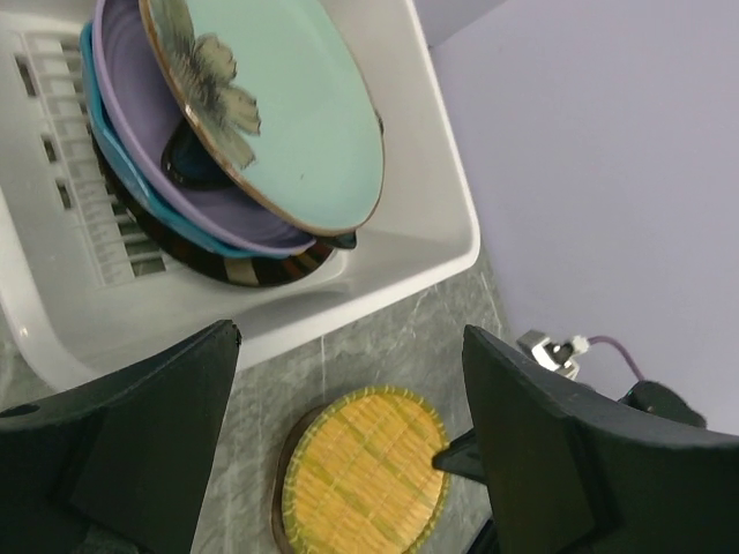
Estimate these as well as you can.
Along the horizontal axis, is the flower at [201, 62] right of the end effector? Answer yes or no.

No.

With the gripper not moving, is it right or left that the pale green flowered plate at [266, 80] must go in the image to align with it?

right

